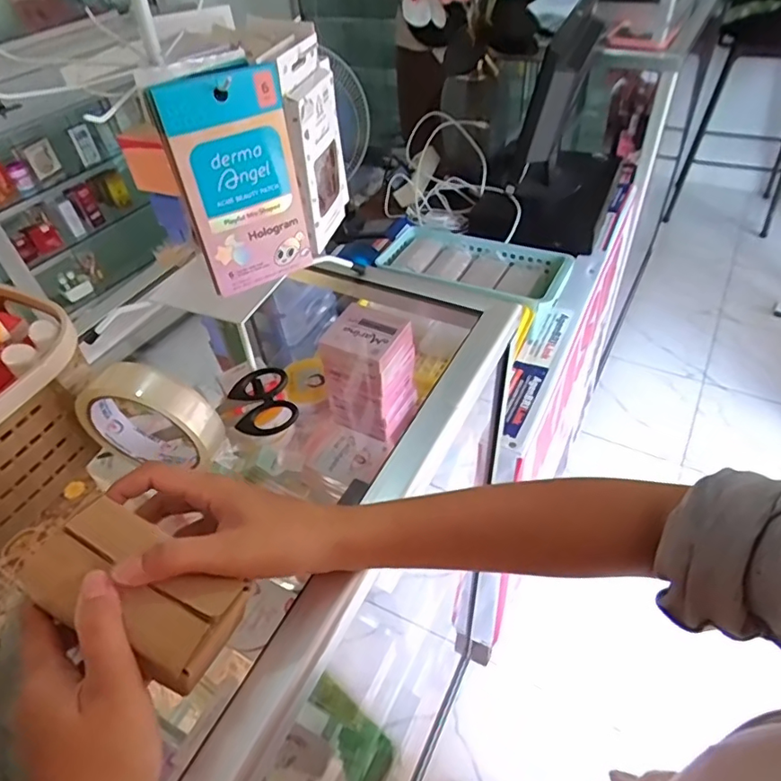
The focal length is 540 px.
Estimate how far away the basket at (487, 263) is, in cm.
90.9
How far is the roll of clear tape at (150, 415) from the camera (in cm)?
38.5
